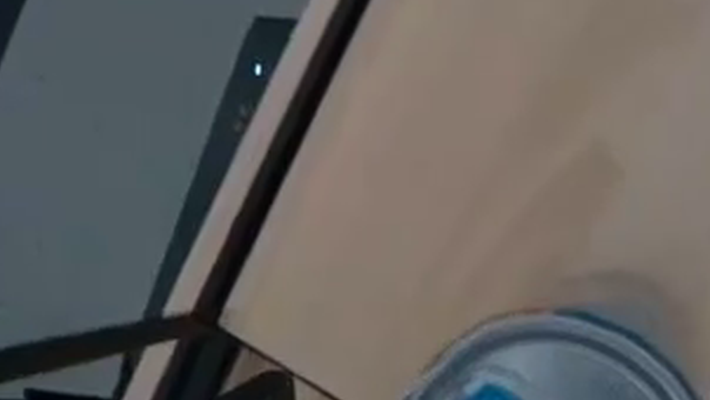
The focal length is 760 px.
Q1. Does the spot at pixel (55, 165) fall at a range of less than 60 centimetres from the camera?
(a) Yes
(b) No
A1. b

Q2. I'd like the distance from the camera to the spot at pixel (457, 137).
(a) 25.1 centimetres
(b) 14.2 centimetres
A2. a

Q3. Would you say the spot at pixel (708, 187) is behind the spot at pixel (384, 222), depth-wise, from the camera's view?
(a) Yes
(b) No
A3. b

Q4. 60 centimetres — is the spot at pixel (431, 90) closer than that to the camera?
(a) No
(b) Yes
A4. b

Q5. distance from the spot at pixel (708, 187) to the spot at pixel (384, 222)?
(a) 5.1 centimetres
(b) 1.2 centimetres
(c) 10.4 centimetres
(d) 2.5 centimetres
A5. c

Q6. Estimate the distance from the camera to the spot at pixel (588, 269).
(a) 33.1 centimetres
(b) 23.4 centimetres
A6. b

